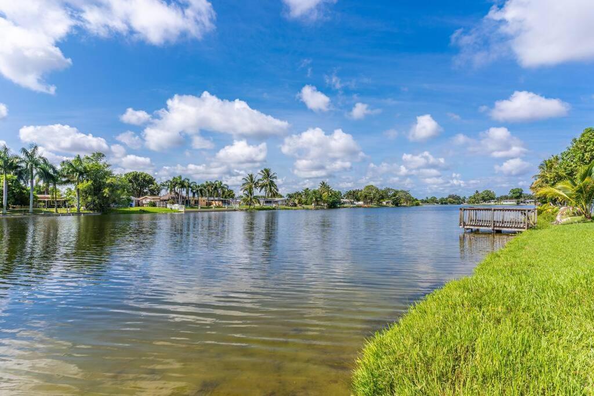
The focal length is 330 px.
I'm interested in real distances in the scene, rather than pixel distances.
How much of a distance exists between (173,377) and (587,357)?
648 centimetres

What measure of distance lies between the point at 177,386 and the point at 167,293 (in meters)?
6.75

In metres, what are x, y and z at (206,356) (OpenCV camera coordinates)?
(-1.92, 3.35, 7.01)

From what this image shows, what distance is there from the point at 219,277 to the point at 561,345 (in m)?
12.4

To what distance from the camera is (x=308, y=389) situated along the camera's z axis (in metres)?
5.71

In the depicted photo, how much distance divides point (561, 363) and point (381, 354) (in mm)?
2250

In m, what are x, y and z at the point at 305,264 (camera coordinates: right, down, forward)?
(0.48, 3.55, 17.62)

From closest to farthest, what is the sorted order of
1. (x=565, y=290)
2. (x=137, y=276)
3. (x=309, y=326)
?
(x=565, y=290)
(x=309, y=326)
(x=137, y=276)

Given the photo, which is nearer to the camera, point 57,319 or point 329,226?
point 57,319

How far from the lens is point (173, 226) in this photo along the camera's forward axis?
44.9 m

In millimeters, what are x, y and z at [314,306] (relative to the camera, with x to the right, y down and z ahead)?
(535, 3393, 10367)

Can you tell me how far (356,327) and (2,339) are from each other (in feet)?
28.5

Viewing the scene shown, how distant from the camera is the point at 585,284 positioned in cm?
717

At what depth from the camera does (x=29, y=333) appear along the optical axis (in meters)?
8.37

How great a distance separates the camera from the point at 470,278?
9867mm

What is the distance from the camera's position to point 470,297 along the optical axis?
7336 millimetres

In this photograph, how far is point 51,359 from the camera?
274 inches

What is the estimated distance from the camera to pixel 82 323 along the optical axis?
29.7 ft

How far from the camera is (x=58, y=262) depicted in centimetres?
1802

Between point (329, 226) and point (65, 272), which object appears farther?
point (329, 226)

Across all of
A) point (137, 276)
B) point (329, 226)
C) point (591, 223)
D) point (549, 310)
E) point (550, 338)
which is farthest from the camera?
point (329, 226)

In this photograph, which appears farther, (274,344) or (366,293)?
(366,293)

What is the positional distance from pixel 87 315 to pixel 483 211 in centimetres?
3816
